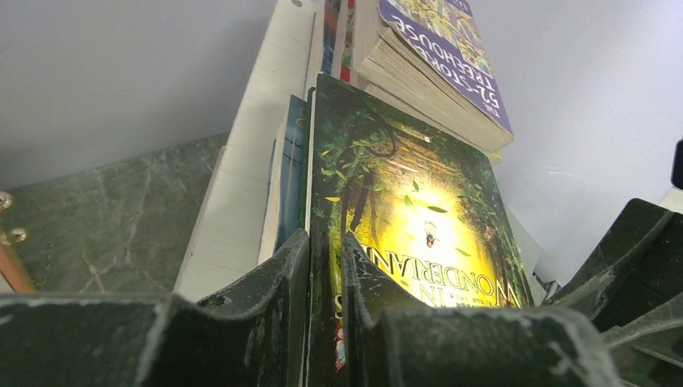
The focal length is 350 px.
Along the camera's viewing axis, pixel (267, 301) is 0.073 m out.
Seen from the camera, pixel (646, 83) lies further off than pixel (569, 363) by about 0.645 m.
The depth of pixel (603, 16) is 0.683 m.
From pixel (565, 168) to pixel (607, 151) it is 0.090 m.
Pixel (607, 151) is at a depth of 0.757 m.
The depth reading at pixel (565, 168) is 0.825 m.
